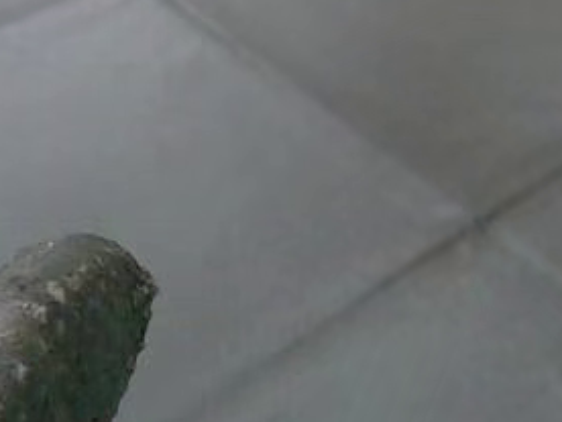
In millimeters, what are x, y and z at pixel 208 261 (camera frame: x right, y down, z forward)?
(-17, 12, 204)

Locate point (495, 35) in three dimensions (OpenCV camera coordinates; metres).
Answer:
(0.067, -0.055, 0.252)

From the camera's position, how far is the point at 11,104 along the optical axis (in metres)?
0.268

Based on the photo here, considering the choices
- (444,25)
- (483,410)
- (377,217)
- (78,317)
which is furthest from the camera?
(444,25)

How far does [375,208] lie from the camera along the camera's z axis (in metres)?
0.207

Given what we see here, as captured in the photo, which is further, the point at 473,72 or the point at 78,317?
the point at 473,72

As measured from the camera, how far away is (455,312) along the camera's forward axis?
0.179m

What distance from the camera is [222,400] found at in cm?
17.3

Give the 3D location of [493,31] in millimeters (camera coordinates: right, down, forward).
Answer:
(67, -57, 254)

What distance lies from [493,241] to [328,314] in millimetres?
43

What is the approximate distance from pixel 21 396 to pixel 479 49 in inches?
8.12

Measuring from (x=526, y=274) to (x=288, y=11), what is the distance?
0.141m

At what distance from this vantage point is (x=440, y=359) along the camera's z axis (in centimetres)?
17.0

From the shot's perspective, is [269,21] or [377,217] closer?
[377,217]

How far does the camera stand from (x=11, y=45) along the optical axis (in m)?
0.295

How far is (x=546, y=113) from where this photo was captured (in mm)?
221

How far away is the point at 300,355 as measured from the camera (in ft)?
0.582

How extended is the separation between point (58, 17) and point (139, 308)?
22.9 centimetres

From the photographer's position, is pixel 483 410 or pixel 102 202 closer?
pixel 483 410

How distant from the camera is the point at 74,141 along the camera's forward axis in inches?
9.78

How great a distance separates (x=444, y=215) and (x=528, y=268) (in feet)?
0.086

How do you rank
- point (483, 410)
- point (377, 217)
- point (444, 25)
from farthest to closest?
point (444, 25) > point (377, 217) > point (483, 410)

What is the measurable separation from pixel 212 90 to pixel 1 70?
0.261ft
